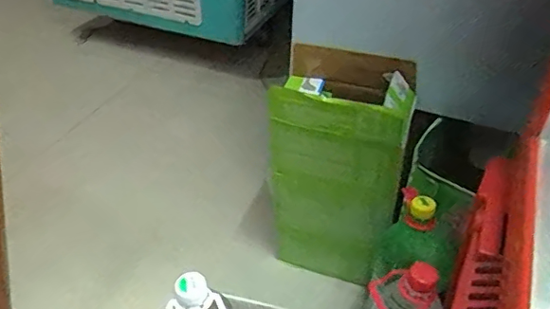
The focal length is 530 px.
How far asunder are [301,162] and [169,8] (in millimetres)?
747

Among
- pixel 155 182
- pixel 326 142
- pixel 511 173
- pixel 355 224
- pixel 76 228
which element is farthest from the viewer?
pixel 155 182

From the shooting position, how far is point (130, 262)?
36.55 inches

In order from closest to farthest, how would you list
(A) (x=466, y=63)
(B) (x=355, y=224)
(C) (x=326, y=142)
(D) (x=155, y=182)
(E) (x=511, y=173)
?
(E) (x=511, y=173) < (A) (x=466, y=63) < (C) (x=326, y=142) < (B) (x=355, y=224) < (D) (x=155, y=182)

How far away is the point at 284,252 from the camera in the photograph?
955 millimetres

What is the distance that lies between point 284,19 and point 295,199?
2.163 feet

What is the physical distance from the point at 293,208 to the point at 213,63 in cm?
66.6

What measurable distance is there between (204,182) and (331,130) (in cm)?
65.2

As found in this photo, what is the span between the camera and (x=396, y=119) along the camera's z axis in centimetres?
67.3

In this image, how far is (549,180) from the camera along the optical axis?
1.811 feet

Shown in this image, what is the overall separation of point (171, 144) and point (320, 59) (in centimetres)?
73.1

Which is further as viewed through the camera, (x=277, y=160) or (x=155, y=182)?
(x=155, y=182)

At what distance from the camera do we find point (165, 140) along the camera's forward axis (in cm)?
142.3

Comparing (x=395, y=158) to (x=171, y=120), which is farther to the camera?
(x=171, y=120)

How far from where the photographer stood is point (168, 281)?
2.901ft

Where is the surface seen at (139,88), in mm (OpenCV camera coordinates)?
(-373, -182, 1461)

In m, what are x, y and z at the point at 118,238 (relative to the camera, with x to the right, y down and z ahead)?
(-0.287, 0.153, 0.968)

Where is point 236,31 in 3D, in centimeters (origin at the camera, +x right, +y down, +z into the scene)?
(-9.4, -29.9, 129.1)

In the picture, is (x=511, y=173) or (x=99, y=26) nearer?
(x=511, y=173)

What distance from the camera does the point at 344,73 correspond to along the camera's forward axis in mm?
774

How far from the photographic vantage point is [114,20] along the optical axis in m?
1.43

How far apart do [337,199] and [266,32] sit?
74.1cm

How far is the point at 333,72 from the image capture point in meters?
0.78
